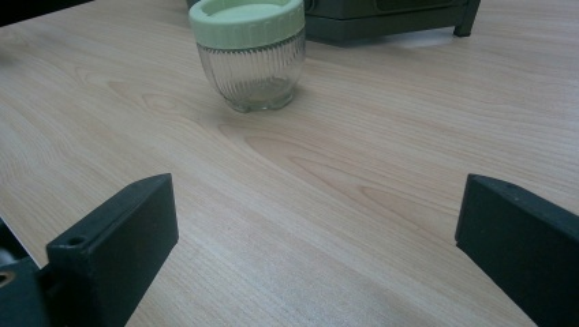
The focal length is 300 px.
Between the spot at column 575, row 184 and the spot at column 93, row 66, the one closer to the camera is the spot at column 575, row 184.
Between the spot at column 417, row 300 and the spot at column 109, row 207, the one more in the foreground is the spot at column 109, row 207.
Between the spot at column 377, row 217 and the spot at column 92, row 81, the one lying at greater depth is the spot at column 92, row 81.
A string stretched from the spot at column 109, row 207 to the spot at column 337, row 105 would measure 0.191 metres.
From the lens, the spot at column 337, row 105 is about 0.233 metres away.
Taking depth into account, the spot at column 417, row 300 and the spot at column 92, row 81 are 0.341 metres apart.
